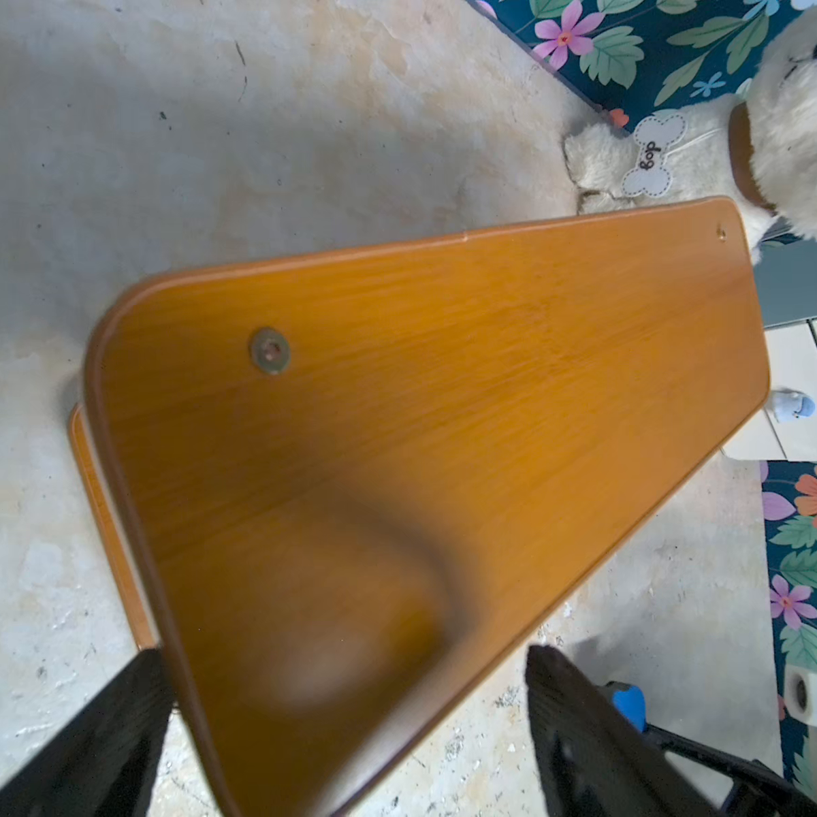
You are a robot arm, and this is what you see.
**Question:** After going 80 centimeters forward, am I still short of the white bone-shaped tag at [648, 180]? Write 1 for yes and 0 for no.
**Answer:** 0

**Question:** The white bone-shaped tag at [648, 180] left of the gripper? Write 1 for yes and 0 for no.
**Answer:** 0

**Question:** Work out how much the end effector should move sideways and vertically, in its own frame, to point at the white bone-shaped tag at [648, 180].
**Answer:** 23.6 centimeters to the right, then 7.8 centimeters up

